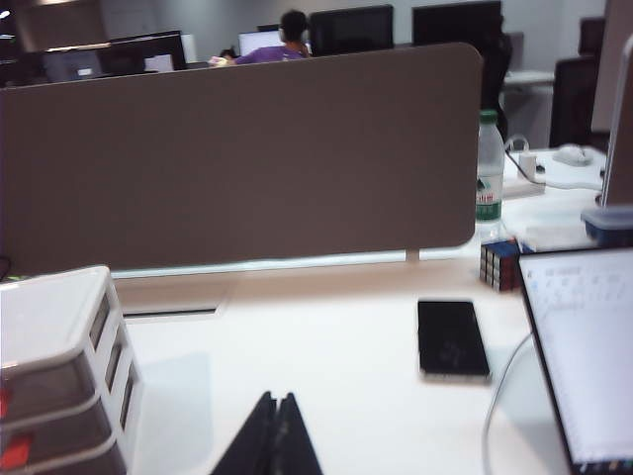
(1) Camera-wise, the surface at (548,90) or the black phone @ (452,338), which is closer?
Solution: black phone @ (452,338)
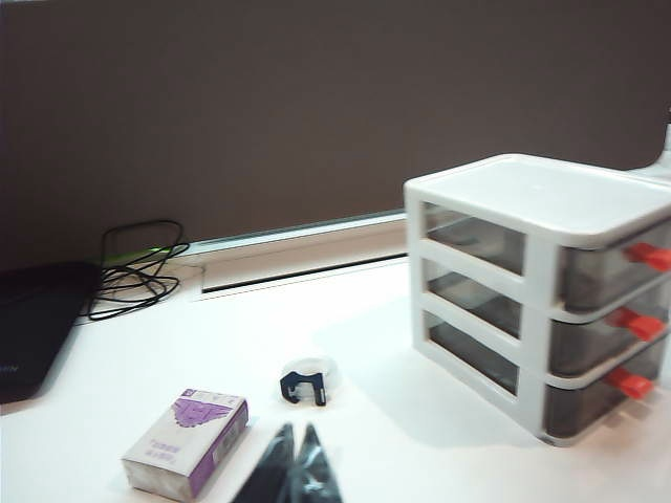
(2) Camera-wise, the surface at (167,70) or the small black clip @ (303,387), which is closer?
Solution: small black clip @ (303,387)
